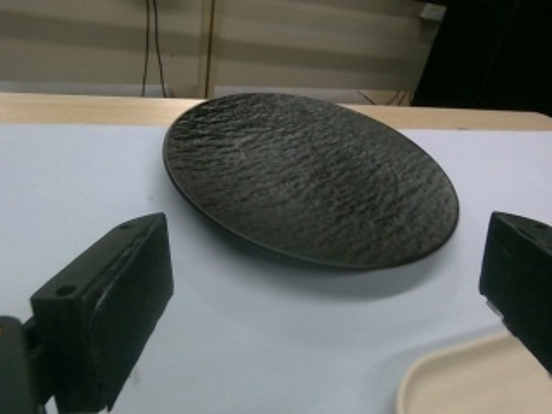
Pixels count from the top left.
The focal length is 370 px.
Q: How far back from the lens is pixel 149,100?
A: Along the camera's viewing axis, pixel 149,100 is 15.1in out.
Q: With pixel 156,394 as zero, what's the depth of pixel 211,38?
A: With pixel 156,394 set to zero depth, pixel 211,38 sits at 46.9in.
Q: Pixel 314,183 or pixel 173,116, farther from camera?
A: When pixel 314,183 and pixel 173,116 are compared by camera distance, the farther is pixel 173,116.
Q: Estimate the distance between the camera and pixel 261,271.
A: Along the camera's viewing axis, pixel 261,271 is 8.0in out.
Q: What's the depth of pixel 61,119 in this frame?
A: The distance from the camera to pixel 61,119 comes out to 12.9in.
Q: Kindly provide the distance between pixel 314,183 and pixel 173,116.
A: The 3D distance between pixel 314,183 and pixel 173,116 comes to 7.0in.
